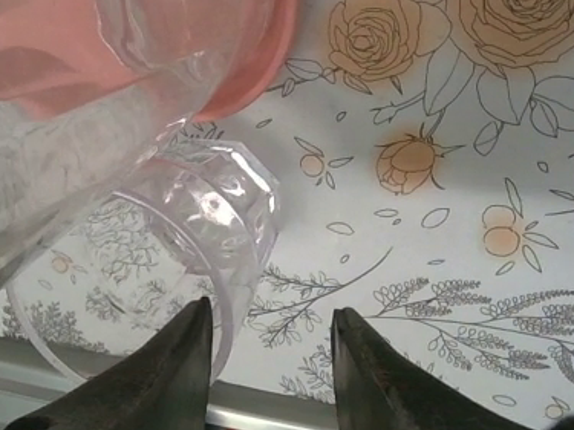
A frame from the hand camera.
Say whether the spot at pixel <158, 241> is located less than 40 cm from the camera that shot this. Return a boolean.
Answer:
true
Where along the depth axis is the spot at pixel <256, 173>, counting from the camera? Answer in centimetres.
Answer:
19.9
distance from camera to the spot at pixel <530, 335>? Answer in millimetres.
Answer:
197
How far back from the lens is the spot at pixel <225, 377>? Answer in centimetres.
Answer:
24.1
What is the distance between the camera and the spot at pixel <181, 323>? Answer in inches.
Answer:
5.0
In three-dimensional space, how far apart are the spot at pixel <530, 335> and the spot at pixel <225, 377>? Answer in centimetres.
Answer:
11.7
